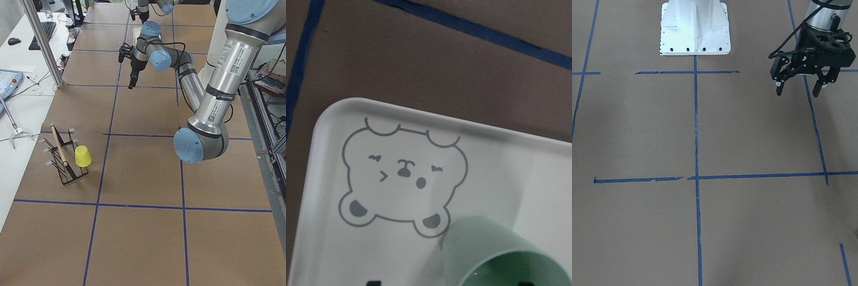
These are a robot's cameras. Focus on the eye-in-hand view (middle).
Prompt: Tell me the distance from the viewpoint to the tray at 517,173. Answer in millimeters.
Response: 237 mm

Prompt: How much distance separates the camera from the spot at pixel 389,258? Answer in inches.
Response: 9.1 in

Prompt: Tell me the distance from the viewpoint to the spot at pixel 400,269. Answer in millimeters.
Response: 234 mm

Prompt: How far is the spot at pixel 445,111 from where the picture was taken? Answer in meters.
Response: 0.224 m

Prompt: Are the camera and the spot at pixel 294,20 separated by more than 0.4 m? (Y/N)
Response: N

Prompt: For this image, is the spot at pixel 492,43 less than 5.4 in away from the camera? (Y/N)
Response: N

